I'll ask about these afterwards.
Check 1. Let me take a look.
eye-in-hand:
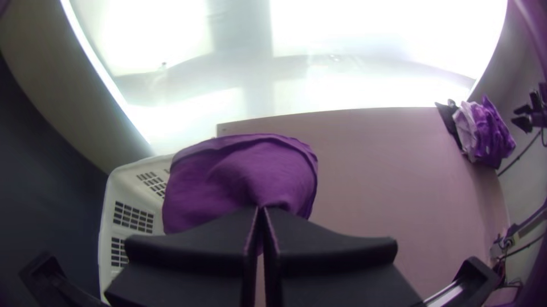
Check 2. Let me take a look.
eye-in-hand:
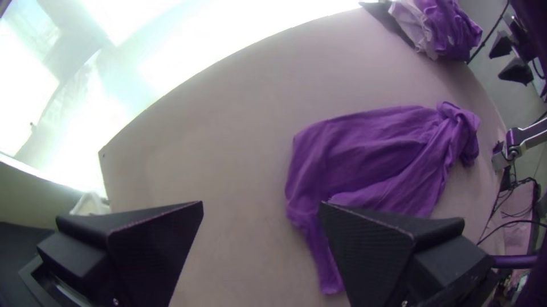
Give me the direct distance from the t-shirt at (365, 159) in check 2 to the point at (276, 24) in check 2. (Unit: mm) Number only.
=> 418
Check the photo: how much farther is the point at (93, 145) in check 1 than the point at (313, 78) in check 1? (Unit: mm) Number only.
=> 182
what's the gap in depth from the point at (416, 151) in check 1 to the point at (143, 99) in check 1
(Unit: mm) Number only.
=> 120
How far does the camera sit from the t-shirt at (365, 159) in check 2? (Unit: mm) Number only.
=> 284
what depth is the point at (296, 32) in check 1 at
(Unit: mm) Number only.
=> 470
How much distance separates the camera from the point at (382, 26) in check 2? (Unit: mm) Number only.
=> 417
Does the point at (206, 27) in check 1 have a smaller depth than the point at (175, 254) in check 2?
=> nope
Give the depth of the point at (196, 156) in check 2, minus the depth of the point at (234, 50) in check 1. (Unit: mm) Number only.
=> -153
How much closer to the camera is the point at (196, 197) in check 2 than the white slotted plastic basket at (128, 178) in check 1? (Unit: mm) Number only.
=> 235
